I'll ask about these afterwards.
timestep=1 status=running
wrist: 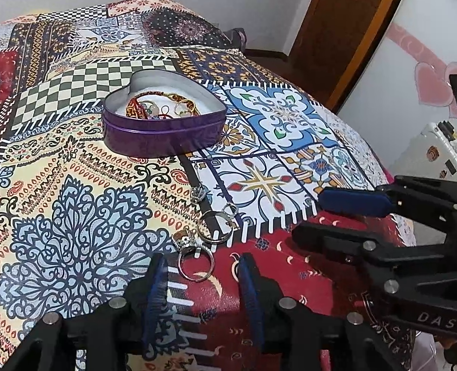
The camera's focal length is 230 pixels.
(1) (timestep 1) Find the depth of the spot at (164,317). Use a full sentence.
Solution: The distance from the camera to the spot at (164,317) is 10.2 cm.
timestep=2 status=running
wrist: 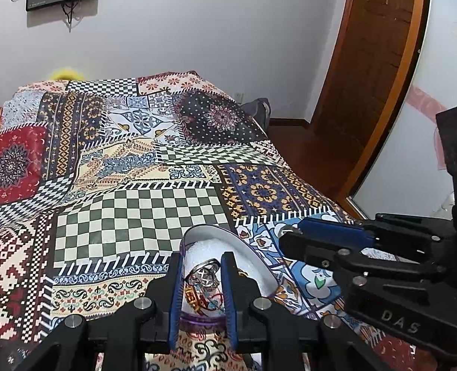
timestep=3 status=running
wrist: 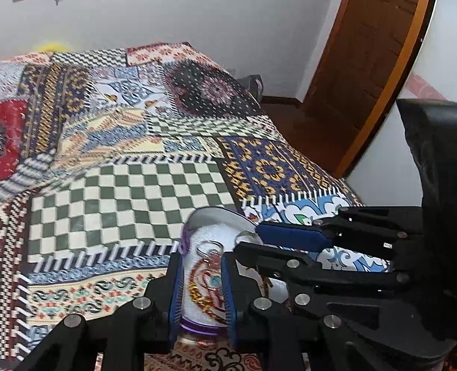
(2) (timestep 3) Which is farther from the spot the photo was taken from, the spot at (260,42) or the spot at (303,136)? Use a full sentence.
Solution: Depth comparison of the spot at (260,42) and the spot at (303,136): the farther is the spot at (303,136).
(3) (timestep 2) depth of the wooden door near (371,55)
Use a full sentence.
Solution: The wooden door near (371,55) appears at a camera distance of 136.0 cm.
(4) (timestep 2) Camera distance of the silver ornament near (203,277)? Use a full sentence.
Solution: Relative to the camera, the silver ornament near (203,277) sits at a depth of 18.3 cm.
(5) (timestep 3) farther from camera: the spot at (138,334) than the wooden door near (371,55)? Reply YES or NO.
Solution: NO
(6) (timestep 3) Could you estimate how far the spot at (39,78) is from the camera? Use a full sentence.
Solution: The distance from the camera to the spot at (39,78) is 35.3 cm.
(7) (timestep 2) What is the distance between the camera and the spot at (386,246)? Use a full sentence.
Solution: The scene depth at the spot at (386,246) is 13.1 cm.
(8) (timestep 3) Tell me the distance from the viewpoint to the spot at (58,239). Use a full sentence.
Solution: The spot at (58,239) lies at roughly 14.8 cm from the camera.
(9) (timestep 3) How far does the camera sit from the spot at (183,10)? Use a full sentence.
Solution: Seen from the camera, the spot at (183,10) lies at a depth of 106.2 cm.
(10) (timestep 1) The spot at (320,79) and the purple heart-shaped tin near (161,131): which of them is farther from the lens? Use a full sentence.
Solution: Of the spot at (320,79) and the purple heart-shaped tin near (161,131), the more remote from the camera is the spot at (320,79).
